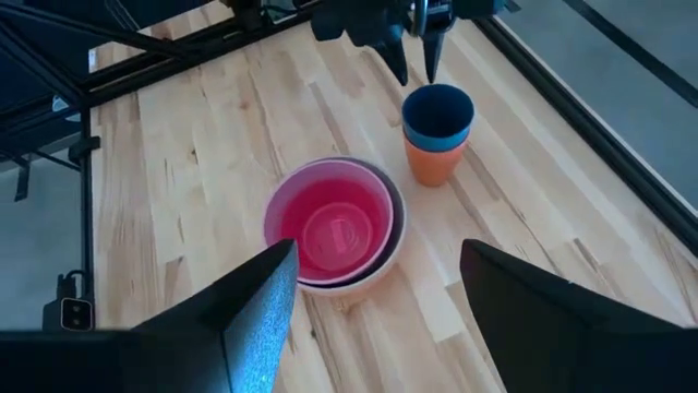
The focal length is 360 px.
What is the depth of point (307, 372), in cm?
41.4
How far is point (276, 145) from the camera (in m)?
0.57
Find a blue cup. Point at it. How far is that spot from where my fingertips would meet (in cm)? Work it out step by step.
Where the fingertips would meet: at (383, 257), depth ≈ 10.9 cm
Blue cup: at (438, 116), depth ≈ 43.1 cm
Forward = object depth - fingertip depth = 43.1 - 10.9 = 32.2 cm
Right of the fingertips ≈ 10.0 cm
Down from the fingertips ≈ -11.7 cm
Distance = √(forward² + right² + down²) = √(32.2² + 10.0² + (-11.7)²) = 35.7 cm
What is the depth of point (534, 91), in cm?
53.9
